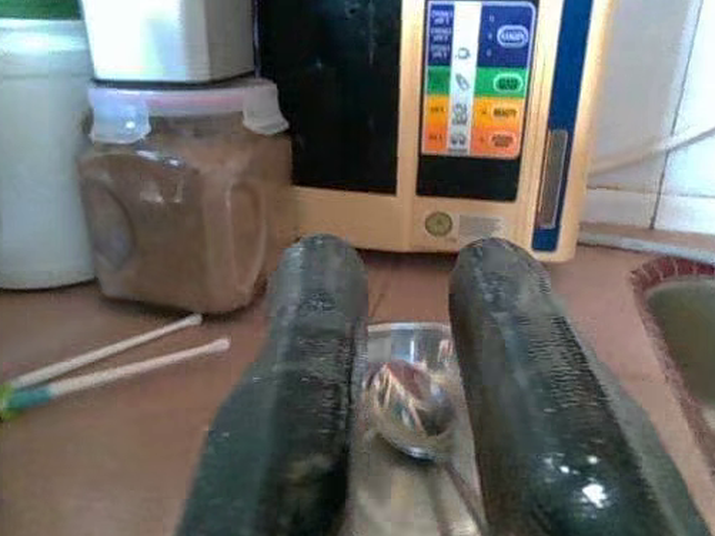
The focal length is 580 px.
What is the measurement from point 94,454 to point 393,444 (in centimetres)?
13.6

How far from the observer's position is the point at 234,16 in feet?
1.180

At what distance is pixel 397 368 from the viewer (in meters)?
0.293

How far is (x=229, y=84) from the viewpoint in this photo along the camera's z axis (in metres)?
0.348

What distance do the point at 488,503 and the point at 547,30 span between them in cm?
35.0

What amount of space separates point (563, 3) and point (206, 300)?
0.941 feet

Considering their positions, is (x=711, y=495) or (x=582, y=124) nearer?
(x=711, y=495)

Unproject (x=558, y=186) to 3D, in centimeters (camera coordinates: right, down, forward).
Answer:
(13.8, -5.6, 38.9)

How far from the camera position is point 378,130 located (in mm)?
396

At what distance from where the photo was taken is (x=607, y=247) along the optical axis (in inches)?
19.56

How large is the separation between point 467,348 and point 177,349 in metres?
0.288

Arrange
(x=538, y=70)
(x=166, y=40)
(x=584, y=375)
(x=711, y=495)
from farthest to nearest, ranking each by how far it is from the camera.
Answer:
1. (x=538, y=70)
2. (x=166, y=40)
3. (x=711, y=495)
4. (x=584, y=375)

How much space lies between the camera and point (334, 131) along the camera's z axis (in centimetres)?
40.3

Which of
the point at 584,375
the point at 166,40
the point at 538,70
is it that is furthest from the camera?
the point at 538,70

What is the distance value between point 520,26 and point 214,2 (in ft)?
0.615

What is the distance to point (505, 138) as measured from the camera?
381 millimetres

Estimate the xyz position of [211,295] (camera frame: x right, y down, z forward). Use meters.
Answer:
(-0.089, 0.017, 0.357)

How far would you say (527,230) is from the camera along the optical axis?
405mm

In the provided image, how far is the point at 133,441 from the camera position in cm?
27.4

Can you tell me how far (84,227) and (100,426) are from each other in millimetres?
158

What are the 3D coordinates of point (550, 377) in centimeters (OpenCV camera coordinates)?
(2.1, 1.2, 6.3)

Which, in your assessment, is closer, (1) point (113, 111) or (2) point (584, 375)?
(2) point (584, 375)

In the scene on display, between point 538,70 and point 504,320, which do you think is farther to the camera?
point 538,70
